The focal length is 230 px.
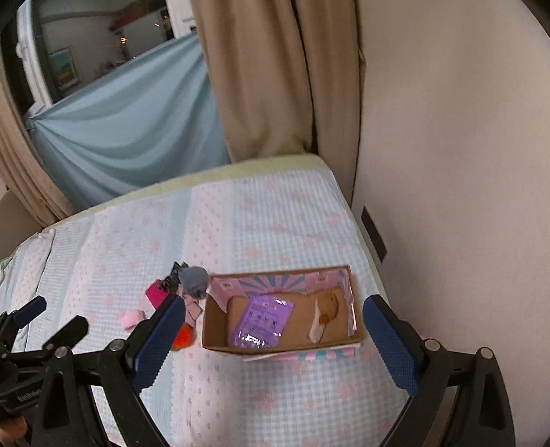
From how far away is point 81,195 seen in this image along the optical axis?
44.35 inches

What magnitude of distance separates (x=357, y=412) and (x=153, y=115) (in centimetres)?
134.0

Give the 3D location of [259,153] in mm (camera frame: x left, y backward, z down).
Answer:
(69, -952, -307)

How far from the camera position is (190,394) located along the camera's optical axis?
1.287ft

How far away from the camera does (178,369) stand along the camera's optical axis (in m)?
0.44

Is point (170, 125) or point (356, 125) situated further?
point (170, 125)

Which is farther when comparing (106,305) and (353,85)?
(353,85)

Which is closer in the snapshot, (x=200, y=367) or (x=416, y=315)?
(x=200, y=367)

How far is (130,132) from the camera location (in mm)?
925

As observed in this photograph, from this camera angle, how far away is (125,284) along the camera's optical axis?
0.62m

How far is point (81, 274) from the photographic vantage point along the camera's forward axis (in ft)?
2.16

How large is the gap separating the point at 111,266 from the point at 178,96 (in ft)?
2.60

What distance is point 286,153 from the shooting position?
928 millimetres

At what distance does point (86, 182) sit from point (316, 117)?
1.42 metres

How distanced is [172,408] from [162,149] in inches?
44.87

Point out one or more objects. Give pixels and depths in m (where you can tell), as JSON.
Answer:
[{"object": "wall", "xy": [455, 168], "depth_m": 0.349}, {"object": "orange pom-pom", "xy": [184, 336], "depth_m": 0.472}, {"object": "magenta purse", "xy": [156, 294], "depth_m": 0.540}, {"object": "grey plush", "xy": [195, 278], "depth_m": 0.538}, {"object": "purple packet", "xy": [263, 320], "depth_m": 0.499}, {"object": "pink pom-pom", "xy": [132, 318]}]

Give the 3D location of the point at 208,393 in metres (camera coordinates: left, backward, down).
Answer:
(0.154, -0.394, 0.391)

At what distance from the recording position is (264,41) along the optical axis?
0.53m
